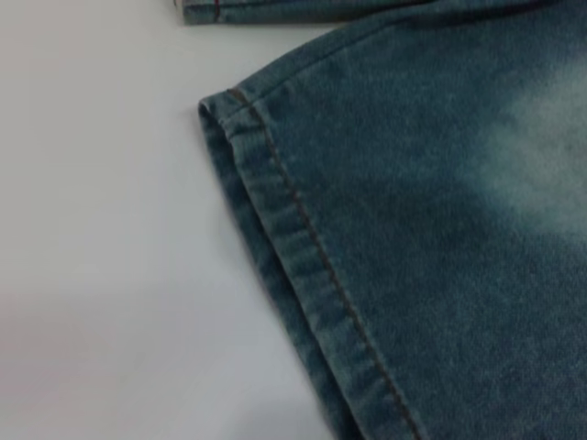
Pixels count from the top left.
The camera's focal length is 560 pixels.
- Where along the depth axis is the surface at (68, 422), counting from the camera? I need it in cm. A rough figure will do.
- About 21 cm.
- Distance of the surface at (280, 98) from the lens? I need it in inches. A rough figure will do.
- About 10 in.
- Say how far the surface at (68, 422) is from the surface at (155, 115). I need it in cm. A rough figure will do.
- About 13 cm.
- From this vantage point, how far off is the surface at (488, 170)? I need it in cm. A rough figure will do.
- About 24 cm.
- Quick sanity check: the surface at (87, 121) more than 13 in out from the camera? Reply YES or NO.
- NO.
